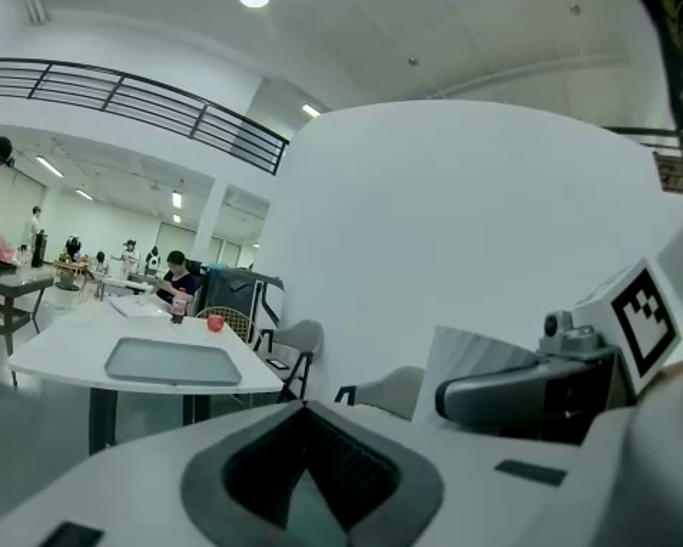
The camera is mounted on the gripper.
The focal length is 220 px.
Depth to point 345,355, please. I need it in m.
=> 1.502 m
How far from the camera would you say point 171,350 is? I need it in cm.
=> 50.2 cm
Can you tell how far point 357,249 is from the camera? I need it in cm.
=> 173.7 cm
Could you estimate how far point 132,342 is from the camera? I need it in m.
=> 0.432 m
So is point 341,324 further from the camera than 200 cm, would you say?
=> no
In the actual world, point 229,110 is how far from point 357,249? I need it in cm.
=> 334.6 cm
